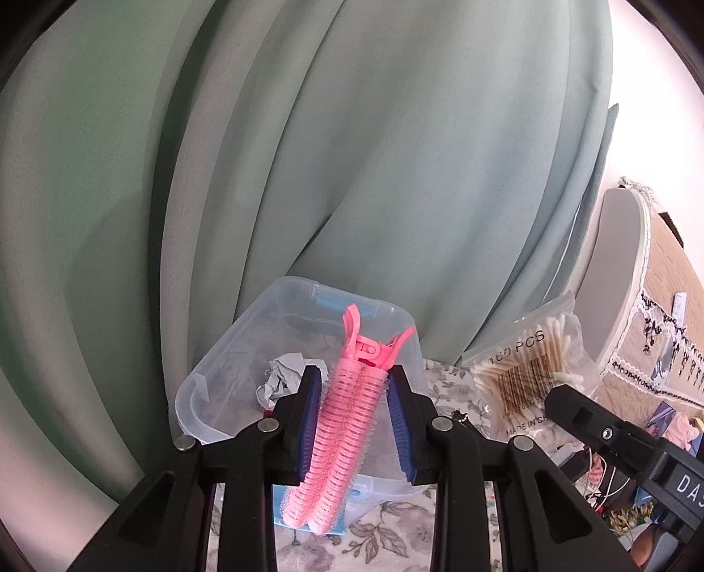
Point to a pink hair roller clip.
column 341, row 425
which is nearer, the spot at column 285, row 131 or the spot at column 227, row 317
The spot at column 285, row 131
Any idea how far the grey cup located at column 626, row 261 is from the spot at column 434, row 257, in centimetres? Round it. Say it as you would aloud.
Not found
Find the crumpled grey scrap and give the pixel.
column 283, row 375
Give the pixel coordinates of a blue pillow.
No blue pillow in this image
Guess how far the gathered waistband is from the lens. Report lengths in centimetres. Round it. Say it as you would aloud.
Not in the image
